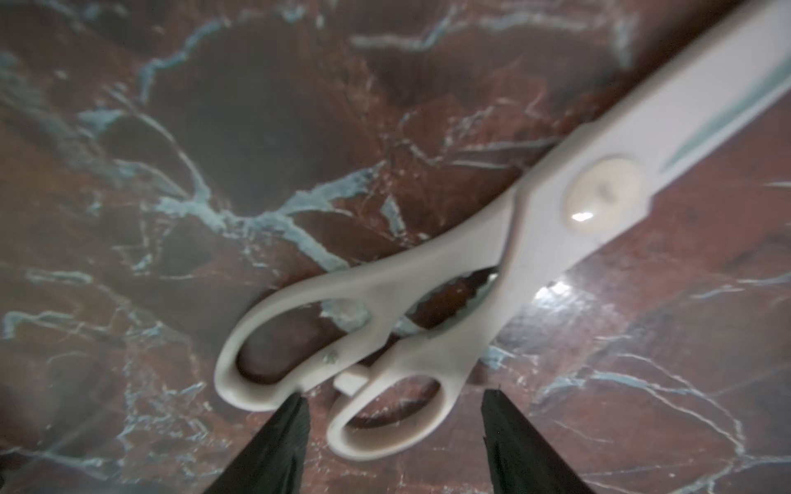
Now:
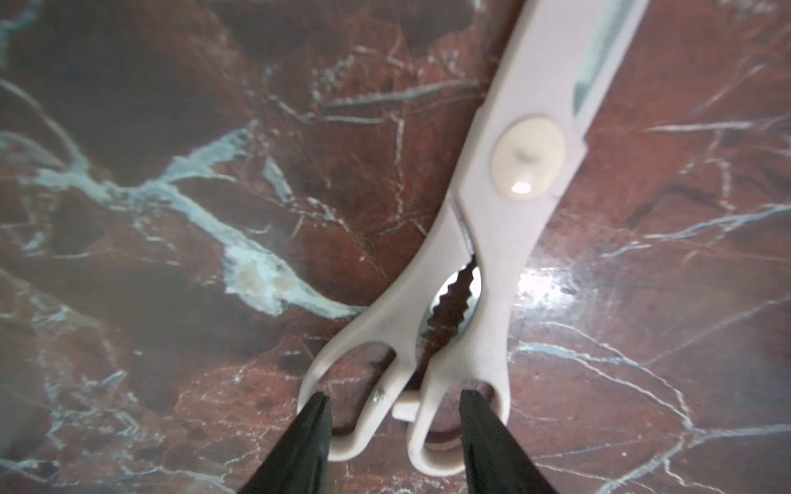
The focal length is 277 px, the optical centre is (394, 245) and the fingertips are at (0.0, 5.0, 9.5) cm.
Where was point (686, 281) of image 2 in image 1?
[768, 322]
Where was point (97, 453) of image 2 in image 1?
[163, 455]
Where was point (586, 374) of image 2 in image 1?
[652, 402]
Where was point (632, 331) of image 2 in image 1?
[706, 365]
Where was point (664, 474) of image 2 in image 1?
out of view
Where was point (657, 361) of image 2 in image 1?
[723, 393]
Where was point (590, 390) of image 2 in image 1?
[653, 417]
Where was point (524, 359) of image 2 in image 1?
[594, 386]
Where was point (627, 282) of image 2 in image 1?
[711, 321]
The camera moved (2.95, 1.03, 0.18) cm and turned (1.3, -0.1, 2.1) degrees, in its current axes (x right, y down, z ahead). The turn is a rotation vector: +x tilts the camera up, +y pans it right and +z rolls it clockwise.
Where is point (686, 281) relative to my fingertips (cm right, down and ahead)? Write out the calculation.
Same point in image 1: (768, 322)
Lens distortion: small
Without the rotation = (768, 322) rotated by (-1.3, 0.1, -2.1) degrees = (774, 315)
Parallax in x = 774 - 686 = 88 px
Pixels from centre = 774 - 394 = 380 px
Depth = (focal length × move right - pixels from centre × move ahead) / parallax = (277 × 2.95 - 380 × 0.18) / 88 = (817.15 - 68.4) / 88 = 748.75 / 88 = 8.5 cm
Right of the camera = (x - centre x) × depth / focal length = (686 - 394) × 8.5 / 277 = 9.0 cm
Down from the camera = (y - centre y) × depth / focal length = (281 - 245) × 8.5 / 277 = 1.1 cm
From the fingertips = (right, down, depth) - fingertips = (9.0, 1.1, 8.5) - (0.0, 5.0, 9.5) = (9.0, -3.9, -1.0) cm
Between the fingers? no
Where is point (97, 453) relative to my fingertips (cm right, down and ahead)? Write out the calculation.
Same point in image 1: (163, 455)
Lens distortion: small
Without the rotation = (163, 455) rotated by (-1.3, 0.1, -2.1) degrees = (168, 473)
Parallax in x = 168 - 97 = 71 px
Pixels from centre = 168 - 394 = -226 px
Depth = (focal length × move right - pixels from centre × move ahead) / parallax = (277 × 2.95 - (-226) × 0.18) / 71 = (817.15 - (-40.68)) / 71 = 857.83 / 71 = 12.1 cm
Right of the camera ≈ -13.0 cm
Down from the camera ≈ 8.5 cm
From the fingertips = (right, down, depth) - fingertips = (-13.0, 8.5, 12.1) - (0.0, 5.0, 9.5) = (-13.0, 3.5, 2.6) cm
Between the fingers? no
